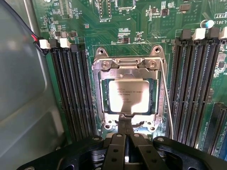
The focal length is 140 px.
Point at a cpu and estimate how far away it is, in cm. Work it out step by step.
Location: (128, 96)
Edges: (108, 97), (149, 97)
Apparent size = 149 - 108 = 41 px
Physical size ≈ 4.3 cm
Depth = focal length × physical size / apparent size = 140 × 4.3 / 41 = 14.7 cm
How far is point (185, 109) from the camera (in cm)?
15.2
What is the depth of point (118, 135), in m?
0.114
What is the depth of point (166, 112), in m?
0.159
